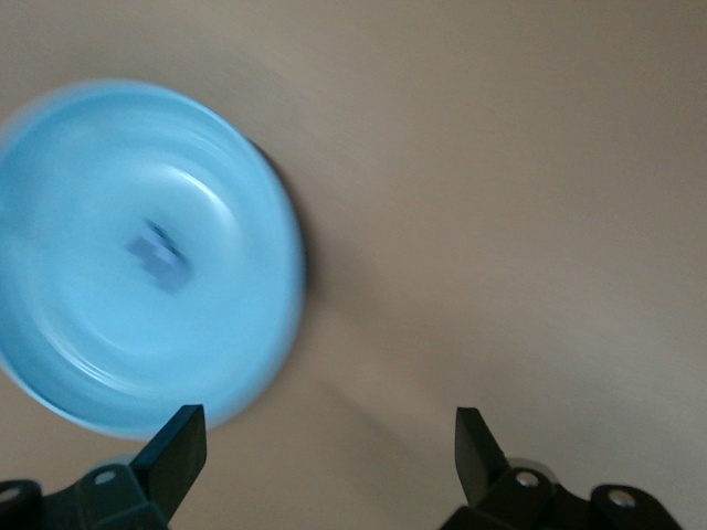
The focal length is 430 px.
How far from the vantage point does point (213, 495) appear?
27.2 centimetres

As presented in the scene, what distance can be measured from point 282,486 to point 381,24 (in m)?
0.28

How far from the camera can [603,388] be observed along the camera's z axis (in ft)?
0.80

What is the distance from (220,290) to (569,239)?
20.3 cm

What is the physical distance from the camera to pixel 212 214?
0.25 m

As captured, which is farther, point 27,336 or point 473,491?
point 27,336

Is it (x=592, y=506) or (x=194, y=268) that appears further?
(x=194, y=268)

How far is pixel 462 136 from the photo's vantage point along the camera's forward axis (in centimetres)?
23.9

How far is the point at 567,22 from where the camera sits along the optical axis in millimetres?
229

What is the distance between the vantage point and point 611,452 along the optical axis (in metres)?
0.25

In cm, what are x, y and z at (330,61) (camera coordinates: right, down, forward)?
(-1.5, -11.8, 24.2)

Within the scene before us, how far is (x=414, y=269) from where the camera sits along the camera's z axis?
9.77 inches

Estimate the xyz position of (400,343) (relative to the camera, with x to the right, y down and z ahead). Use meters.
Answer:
(0.026, 0.044, 0.253)

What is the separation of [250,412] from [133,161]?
16.7 cm

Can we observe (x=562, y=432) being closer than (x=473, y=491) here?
No

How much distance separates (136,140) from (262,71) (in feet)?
0.27

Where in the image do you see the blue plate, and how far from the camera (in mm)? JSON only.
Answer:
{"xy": [101, 332], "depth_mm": 265}

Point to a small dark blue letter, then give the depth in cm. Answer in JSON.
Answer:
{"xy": [160, 257], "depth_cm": 25.4}

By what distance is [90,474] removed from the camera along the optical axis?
0.344 ft
